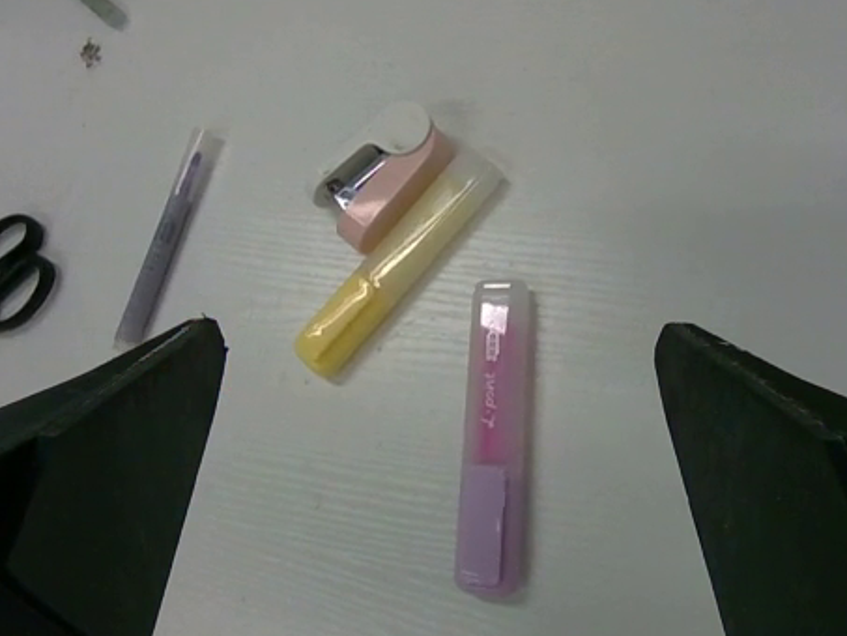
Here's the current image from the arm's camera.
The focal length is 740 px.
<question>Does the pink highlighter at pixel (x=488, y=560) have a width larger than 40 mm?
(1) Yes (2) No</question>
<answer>(2)</answer>
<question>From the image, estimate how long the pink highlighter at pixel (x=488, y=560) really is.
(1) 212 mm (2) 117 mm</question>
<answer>(2)</answer>
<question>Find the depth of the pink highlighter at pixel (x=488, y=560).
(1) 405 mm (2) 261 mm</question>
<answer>(2)</answer>
